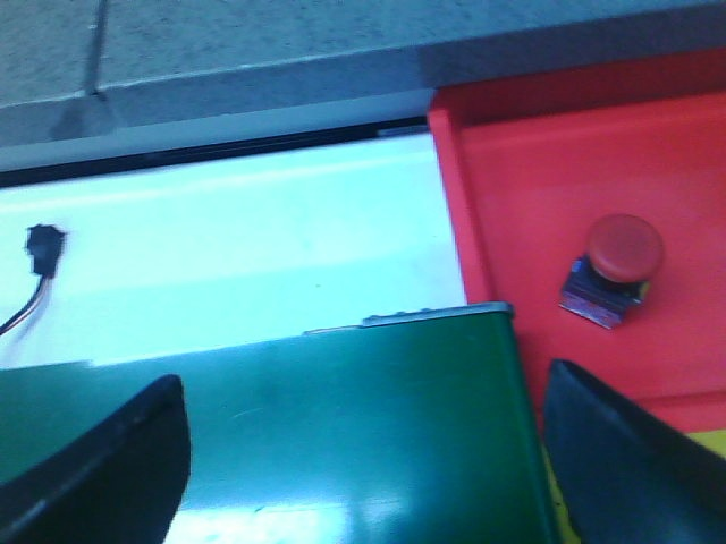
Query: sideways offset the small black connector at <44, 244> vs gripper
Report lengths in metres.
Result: left 0.231 metres
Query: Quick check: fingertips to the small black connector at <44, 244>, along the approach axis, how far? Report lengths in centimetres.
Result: approximately 28.3 centimetres
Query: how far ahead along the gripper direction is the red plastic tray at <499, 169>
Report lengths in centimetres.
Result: approximately 31.0 centimetres
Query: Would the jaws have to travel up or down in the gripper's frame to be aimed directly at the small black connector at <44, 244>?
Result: down
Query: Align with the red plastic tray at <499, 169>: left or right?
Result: right
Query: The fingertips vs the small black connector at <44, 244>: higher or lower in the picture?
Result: lower
